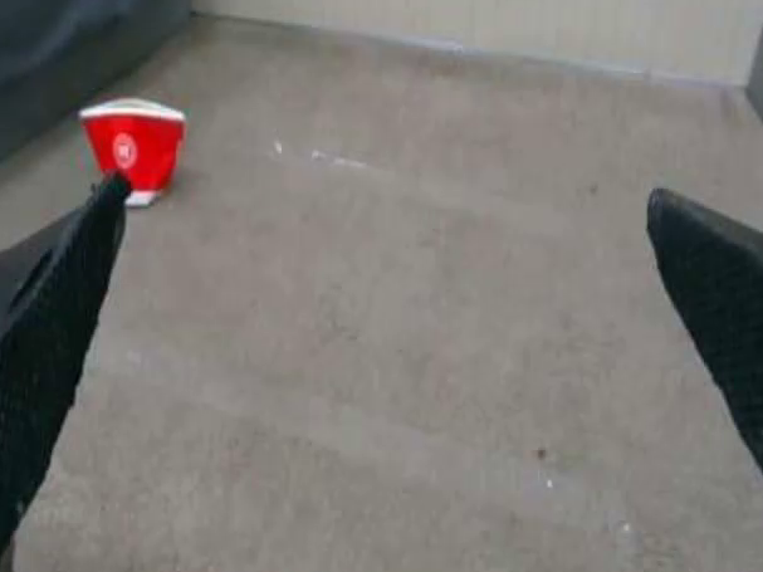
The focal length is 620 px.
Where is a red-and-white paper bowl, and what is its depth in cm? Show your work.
Position in the image: (133, 147)
Opposite edges: (97, 163), (185, 129)
Apparent span = sqrt((185 - 97)^2 + (163 - 129)^2) = 94 px
Physical span: about 13.7 cm
Distance from the camera = focal length * physical span / apparent span = 620 * 13.7 / 94 = 90.4 cm
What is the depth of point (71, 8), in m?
1.006
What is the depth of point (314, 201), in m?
0.898
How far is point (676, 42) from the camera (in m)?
1.153
